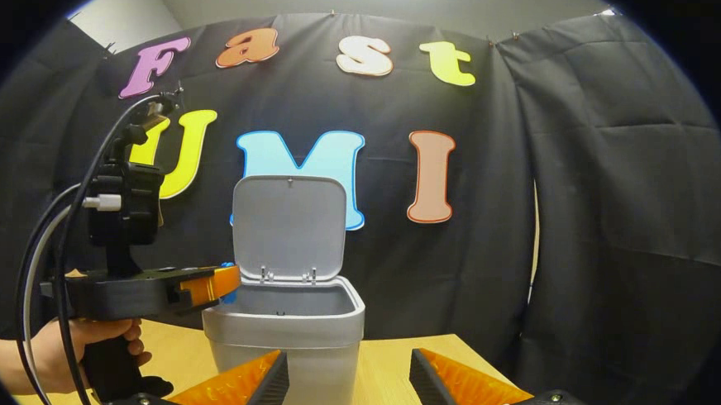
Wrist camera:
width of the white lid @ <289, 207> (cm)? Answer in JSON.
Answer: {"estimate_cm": 18.7}
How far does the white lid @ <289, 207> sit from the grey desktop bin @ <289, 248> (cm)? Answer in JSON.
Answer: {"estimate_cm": 7.8}
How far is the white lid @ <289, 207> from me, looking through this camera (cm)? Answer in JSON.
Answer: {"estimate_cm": 41.4}
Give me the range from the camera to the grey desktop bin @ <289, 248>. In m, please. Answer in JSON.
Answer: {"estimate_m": 0.434}
